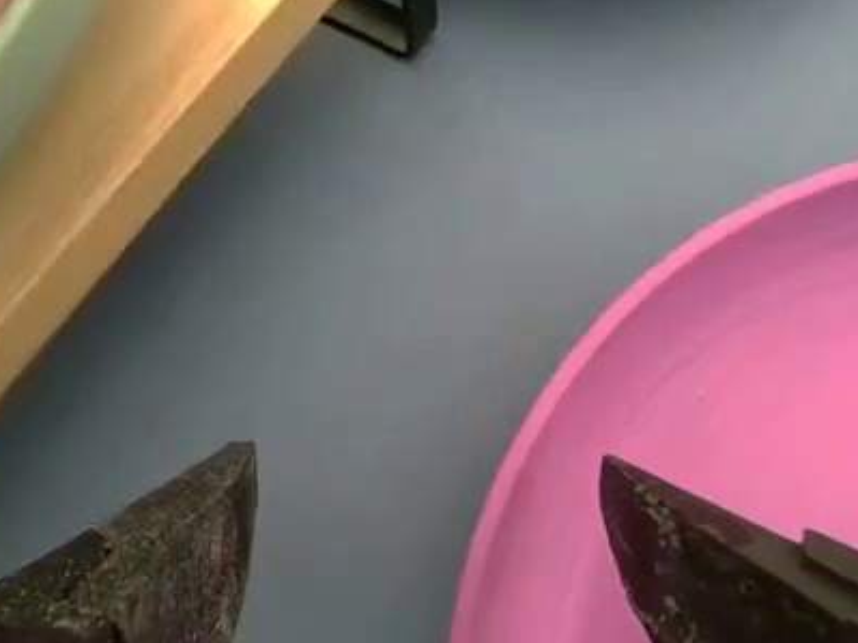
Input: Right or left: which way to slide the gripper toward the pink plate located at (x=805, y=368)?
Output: right
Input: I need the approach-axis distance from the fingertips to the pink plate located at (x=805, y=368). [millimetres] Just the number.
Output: 15
